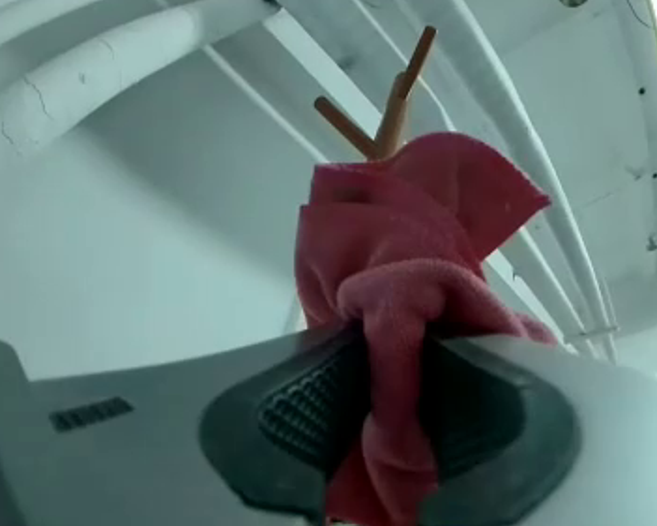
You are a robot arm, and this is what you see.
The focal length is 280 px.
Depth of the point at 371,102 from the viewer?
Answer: 61.2cm
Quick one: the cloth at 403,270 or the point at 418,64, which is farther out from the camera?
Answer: The point at 418,64
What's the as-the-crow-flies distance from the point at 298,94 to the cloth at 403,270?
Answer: 78.9cm
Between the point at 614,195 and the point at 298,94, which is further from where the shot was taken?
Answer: The point at 614,195
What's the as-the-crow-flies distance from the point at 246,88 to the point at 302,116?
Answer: 18.2cm
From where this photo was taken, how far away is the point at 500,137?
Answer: 62.4cm
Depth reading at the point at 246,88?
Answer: 67.6cm
